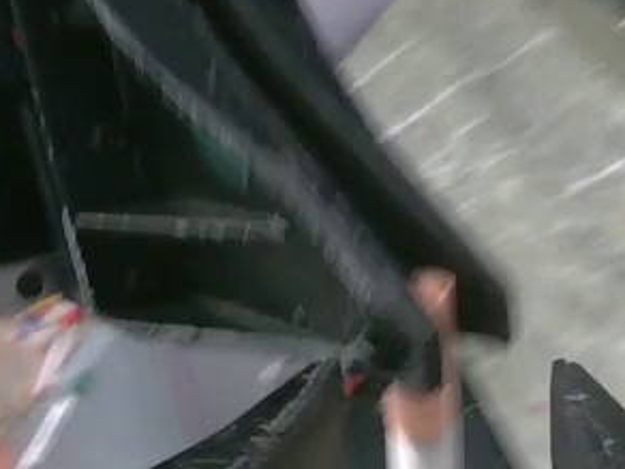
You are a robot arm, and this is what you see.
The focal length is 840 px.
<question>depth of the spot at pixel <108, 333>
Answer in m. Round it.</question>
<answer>It's roughly 0.92 metres from the lens.</answer>
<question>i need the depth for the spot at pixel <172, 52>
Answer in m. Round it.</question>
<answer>About 0.15 metres from the camera.</answer>
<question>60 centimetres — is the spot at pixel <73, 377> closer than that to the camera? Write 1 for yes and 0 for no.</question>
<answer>0</answer>
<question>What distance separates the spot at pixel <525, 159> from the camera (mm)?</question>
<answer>I'd estimate 552 millimetres.</answer>
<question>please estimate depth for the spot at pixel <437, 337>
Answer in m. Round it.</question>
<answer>Looks like 0.14 metres.</answer>
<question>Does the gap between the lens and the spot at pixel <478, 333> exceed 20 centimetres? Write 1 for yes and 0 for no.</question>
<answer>0</answer>
